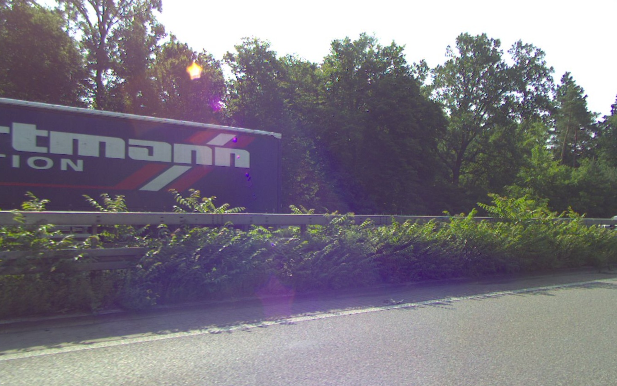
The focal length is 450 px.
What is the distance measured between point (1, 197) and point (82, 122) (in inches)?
113

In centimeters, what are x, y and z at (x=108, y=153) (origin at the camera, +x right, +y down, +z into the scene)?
(-585, -113, 1271)

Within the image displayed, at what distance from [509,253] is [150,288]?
870 cm

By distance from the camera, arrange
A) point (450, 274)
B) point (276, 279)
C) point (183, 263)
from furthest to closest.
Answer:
point (450, 274)
point (276, 279)
point (183, 263)

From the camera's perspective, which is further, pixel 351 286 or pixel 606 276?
pixel 606 276

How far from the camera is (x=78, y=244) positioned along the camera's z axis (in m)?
6.53

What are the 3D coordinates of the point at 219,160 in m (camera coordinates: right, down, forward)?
(-3.00, -1.03, 14.83)

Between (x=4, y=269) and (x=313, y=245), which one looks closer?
(x=4, y=269)

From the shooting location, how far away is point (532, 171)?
68.1 metres

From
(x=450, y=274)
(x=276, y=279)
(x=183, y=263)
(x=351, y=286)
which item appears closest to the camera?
(x=183, y=263)

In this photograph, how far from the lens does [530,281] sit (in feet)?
32.6

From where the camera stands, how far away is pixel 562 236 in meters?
12.8

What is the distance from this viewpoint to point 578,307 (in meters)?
7.55

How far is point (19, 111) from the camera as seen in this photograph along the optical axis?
1128 cm

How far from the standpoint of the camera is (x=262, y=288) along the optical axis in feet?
23.7

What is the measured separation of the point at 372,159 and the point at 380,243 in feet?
130

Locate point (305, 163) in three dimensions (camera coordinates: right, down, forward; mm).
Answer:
(-123, -1070, 16967)

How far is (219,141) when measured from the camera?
584 inches

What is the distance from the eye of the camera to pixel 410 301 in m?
7.46

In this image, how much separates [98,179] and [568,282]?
11888 mm

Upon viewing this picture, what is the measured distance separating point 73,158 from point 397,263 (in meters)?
9.10

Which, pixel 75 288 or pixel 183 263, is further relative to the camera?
pixel 183 263

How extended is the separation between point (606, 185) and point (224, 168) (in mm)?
72569
